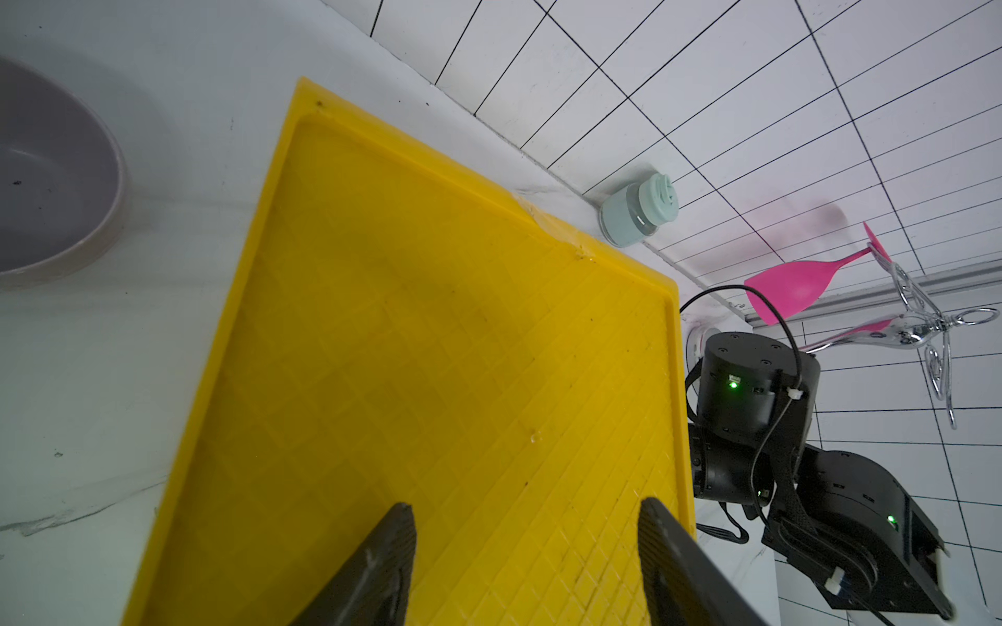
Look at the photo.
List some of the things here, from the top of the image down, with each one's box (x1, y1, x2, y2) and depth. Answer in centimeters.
yellow plastic tray: [123, 79, 695, 626], 11.0 cm
pink spatula: [744, 248, 870, 325], 55.7 cm

